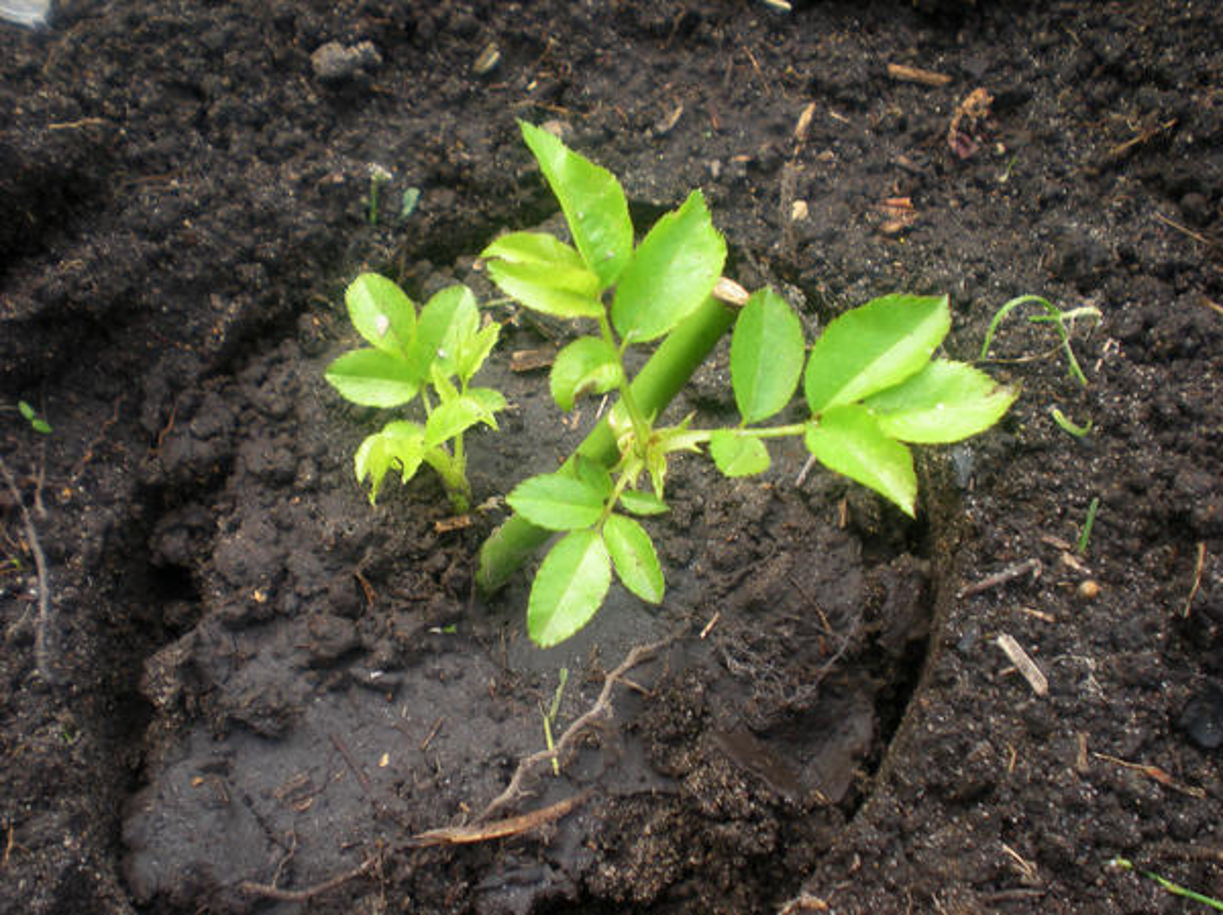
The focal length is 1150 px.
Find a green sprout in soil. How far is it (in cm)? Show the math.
Location: (767, 373)
Endpoints: (555, 398), (1007, 390)
Apparent size = sqrt((1007 - 555)**2 + (398 - 390)**2) = 452 px
Real size ~ 7.6 cm
Distance from the camera = focal length * real size / apparent size = 1150 * 7.6 / 452 = 19.3 cm
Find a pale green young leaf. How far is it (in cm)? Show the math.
Location: (586, 204)
Endpoints: (522, 121), (622, 270)
Apparent size = sqrt((622 - 522)**2 + (270 - 121)**2) = 179 px
Real size ~ 2.9 cm
Distance from the camera = focal length * real size / apparent size = 1150 * 2.9 / 179 = 18.6 cm
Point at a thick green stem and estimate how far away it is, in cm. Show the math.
Location: (604, 439)
Endpoints: (477, 583), (724, 306)
Apparent size = sqrt((724 - 477)**2 + (583 - 306)**2) = 371 px
Real size ~ 7.0 cm
Distance from the camera = focal length * real size / apparent size = 1150 * 7.0 / 371 = 21.7 cm
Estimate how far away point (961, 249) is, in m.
0.288
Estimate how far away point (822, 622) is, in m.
0.261
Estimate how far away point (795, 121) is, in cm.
31.7
